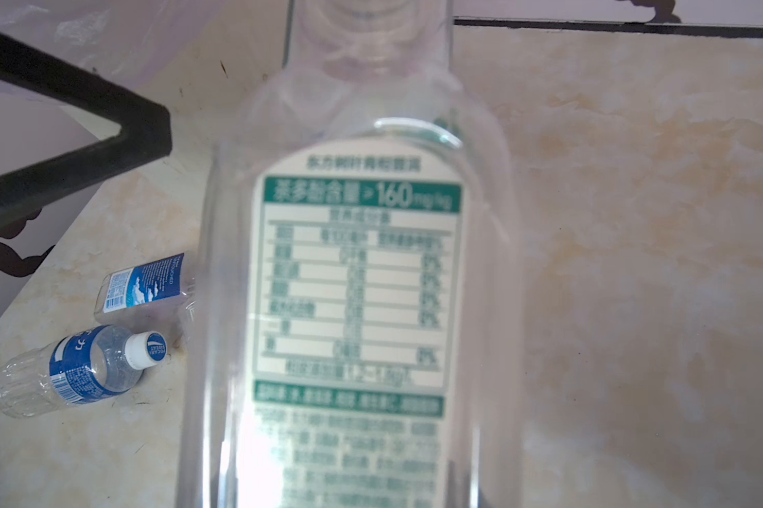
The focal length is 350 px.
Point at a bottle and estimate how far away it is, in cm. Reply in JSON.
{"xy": [71, 373], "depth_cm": 30.4}
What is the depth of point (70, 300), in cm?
43.4
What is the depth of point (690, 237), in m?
0.253
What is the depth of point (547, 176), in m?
0.305
